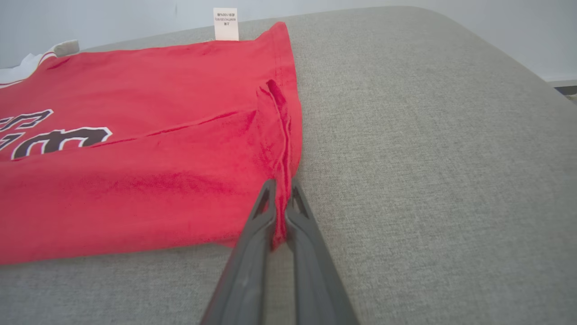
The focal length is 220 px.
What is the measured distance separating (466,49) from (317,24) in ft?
0.57

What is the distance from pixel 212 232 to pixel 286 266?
0.04m

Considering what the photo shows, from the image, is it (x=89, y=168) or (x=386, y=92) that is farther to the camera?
(x=386, y=92)

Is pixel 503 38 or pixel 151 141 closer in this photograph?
pixel 151 141

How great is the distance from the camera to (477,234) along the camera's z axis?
0.354 ft

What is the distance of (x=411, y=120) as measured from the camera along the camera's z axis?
15.6 centimetres

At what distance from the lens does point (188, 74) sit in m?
0.20

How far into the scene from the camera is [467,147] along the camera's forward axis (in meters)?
0.14

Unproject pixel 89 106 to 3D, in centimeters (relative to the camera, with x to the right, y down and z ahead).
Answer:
(-17.2, -6.3, 18.2)

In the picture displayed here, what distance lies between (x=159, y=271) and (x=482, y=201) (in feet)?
0.58

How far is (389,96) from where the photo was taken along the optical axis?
0.17 meters

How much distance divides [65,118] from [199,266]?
18.3 centimetres

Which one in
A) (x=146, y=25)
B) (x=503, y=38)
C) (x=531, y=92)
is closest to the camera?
(x=531, y=92)

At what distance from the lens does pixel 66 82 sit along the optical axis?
0.21 meters

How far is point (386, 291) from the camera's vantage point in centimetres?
9.9

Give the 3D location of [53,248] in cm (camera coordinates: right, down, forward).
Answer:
(-13.1, 3.8, 11.6)

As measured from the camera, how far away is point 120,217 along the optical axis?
0.12 meters

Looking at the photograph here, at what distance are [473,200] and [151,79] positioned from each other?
0.861ft

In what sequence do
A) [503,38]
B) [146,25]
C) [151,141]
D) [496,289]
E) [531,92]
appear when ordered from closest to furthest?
[496,289], [151,141], [531,92], [146,25], [503,38]

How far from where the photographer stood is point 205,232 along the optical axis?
0.367 ft

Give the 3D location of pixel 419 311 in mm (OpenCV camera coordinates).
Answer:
(57, 58, 94)

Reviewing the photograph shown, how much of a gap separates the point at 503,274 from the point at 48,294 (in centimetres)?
22.8

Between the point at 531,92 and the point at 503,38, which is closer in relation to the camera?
the point at 531,92
